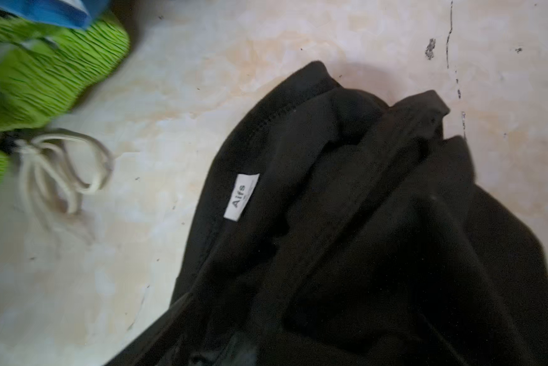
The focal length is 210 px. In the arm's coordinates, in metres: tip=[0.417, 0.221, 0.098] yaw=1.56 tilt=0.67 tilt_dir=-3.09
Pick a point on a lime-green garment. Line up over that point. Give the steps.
Lime-green garment: at (49, 61)
Spot straight below the gripper: (302, 272)
Error right in the image ~ -0.208 m
Error up in the image ~ 0.161 m
Image right, in the arm's axes = (cos(yaw), sin(yaw)) = (cos(1.56), sin(1.56)) = (0.011, 1.000)
Image up, in the arm's axes = (-sin(yaw), cos(yaw)) = (-1.000, 0.011)
Move = error right * image right + error up * image up = -0.208 * (0.011, 1.000) + 0.161 * (-1.000, 0.011) = (-0.163, -0.206) m
New position = tip + move = (0.417, 0.221) + (-0.163, -0.206) = (0.254, 0.015) m
Length of the move = sqrt((-0.163)**2 + (-0.206)**2) = 0.263 m
Lined up to begin with (within 0.02 m)? 0.263 >= 0.02, so no
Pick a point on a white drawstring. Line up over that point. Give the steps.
White drawstring: at (60, 172)
Spot straight below the gripper: (302, 272)
Error right in the image ~ -0.219 m
Error up in the image ~ 0.080 m
Image right, in the arm's axes = (cos(yaw), sin(yaw)) = (cos(1.56), sin(1.56)) = (0.011, 1.000)
Image up, in the arm's axes = (-sin(yaw), cos(yaw)) = (-1.000, 0.011)
Move = error right * image right + error up * image up = -0.219 * (0.011, 1.000) + 0.080 * (-1.000, 0.011) = (-0.082, -0.218) m
New position = tip + move = (0.417, 0.221) + (-0.082, -0.218) = (0.335, 0.003) m
Length of the move = sqrt((-0.082)**2 + (-0.218)**2) = 0.233 m
Lined up to begin with (within 0.02 m)? 0.233 >= 0.02, so no
